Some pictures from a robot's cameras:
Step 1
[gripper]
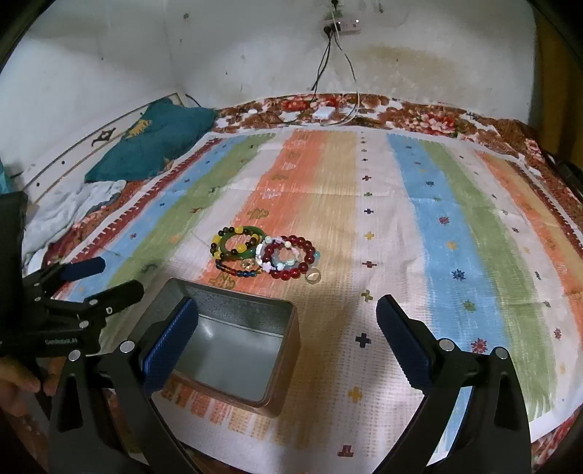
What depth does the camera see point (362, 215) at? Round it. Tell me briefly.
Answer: The scene depth at point (362, 215) is 36cm.
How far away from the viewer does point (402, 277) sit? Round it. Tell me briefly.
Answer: Point (402, 277) is at a depth of 26cm.
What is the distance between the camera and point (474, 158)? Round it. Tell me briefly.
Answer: From the viewpoint of this photo, point (474, 158) is 51cm away.
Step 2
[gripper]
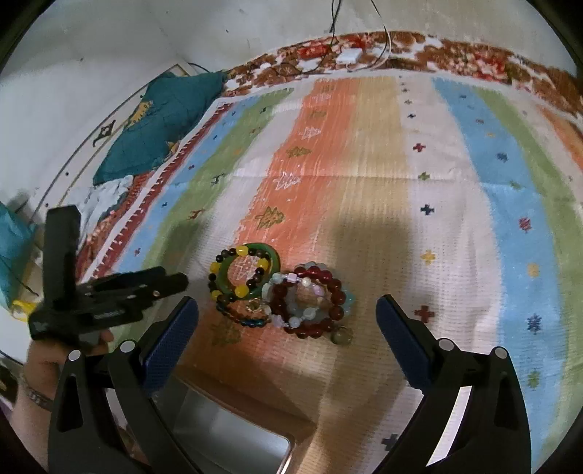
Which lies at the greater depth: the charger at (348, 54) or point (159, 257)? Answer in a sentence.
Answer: Checking the charger at (348, 54) against point (159, 257), the farther from the camera turns out to be the charger at (348, 54).
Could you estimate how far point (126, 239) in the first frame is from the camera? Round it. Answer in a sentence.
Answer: The range from the camera to point (126, 239) in the first frame is 40cm.
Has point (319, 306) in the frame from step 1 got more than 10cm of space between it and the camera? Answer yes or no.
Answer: Yes
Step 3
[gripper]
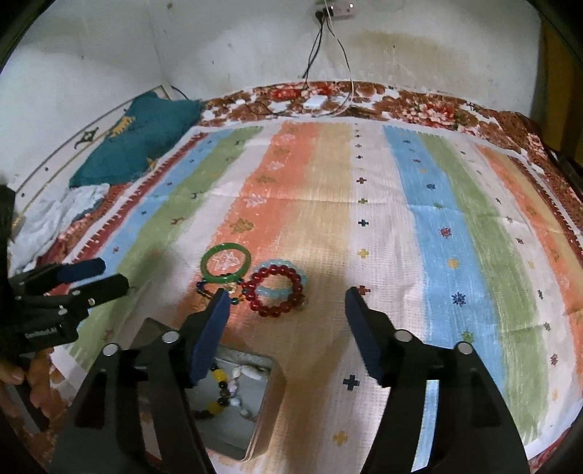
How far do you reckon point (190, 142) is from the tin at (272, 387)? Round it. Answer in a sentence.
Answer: Measured point to point, point (190, 142) and the tin at (272, 387) are 81cm apart.
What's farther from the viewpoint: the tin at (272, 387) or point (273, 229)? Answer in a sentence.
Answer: Between the tin at (272, 387) and point (273, 229), the greater distance from the camera belongs to point (273, 229).
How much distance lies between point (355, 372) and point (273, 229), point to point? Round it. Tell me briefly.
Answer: As the crow flies, point (355, 372) to point (273, 229) is 24cm.
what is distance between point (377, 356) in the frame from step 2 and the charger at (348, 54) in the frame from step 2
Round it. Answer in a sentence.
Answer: The distance of point (377, 356) in the frame from step 2 from the charger at (348, 54) in the frame from step 2 is about 85cm.
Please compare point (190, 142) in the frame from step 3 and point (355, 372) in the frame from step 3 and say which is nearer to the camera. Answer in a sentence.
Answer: From the camera's viewpoint, the closer of point (190, 142) in the frame from step 3 and point (355, 372) in the frame from step 3 is point (355, 372) in the frame from step 3.
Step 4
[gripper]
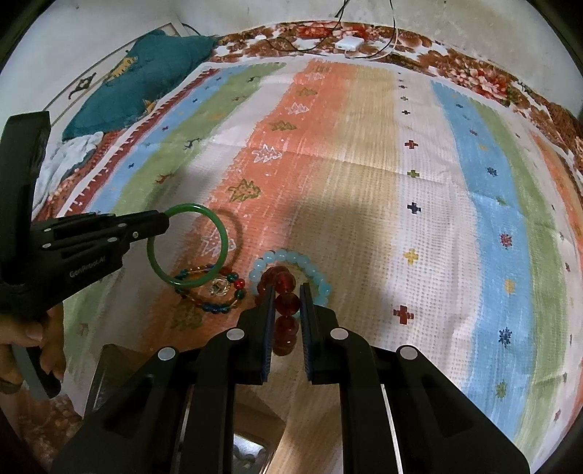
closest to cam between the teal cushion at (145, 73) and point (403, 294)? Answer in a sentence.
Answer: Between the teal cushion at (145, 73) and point (403, 294), the one that comes first in depth is point (403, 294).
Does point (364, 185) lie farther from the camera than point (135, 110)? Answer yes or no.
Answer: No
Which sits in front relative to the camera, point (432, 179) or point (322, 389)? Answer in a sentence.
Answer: Between point (432, 179) and point (322, 389), the one closer to the camera is point (322, 389).
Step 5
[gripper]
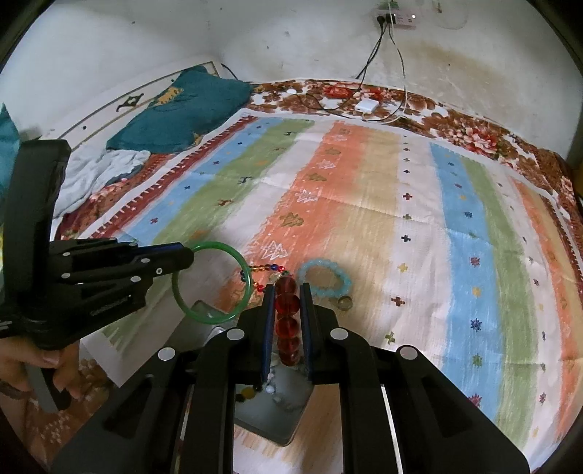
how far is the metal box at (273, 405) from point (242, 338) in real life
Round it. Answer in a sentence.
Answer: The actual distance between point (242, 338) and the metal box at (273, 405) is close to 19cm.
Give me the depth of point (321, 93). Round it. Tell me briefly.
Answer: Point (321, 93) has a depth from the camera of 84cm.
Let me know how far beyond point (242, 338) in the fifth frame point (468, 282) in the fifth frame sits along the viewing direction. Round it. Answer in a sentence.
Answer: The range offset of point (468, 282) in the fifth frame beyond point (242, 338) in the fifth frame is 19cm.
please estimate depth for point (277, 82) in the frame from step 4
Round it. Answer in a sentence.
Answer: Seen from the camera, point (277, 82) in the frame from step 4 lies at a depth of 41cm.
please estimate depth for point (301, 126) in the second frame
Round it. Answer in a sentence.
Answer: Point (301, 126) in the second frame appears at a camera distance of 40cm.
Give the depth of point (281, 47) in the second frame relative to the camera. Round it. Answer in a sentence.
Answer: Point (281, 47) in the second frame has a depth from the camera of 72cm.
